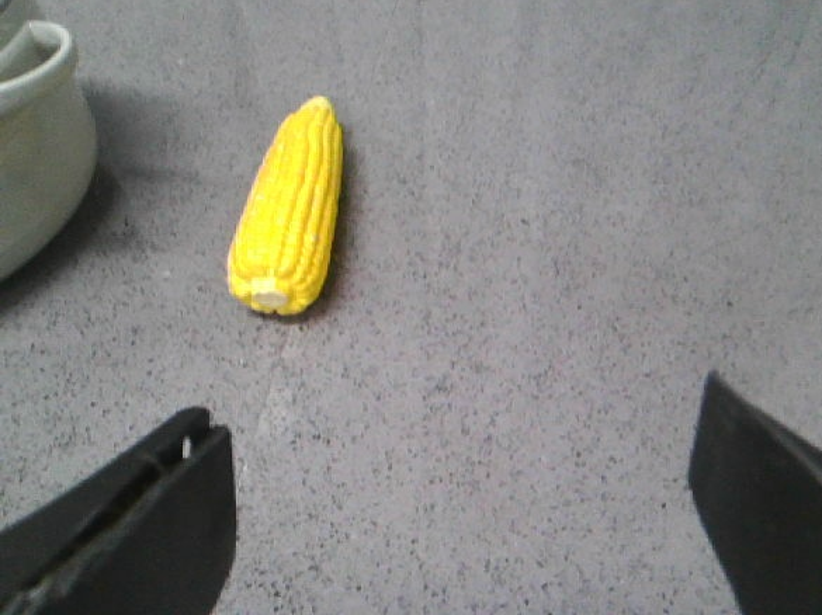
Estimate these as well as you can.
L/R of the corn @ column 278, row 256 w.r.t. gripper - left
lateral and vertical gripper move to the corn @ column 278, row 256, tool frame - left: 9cm, down: 5cm
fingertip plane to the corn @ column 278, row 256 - 23cm
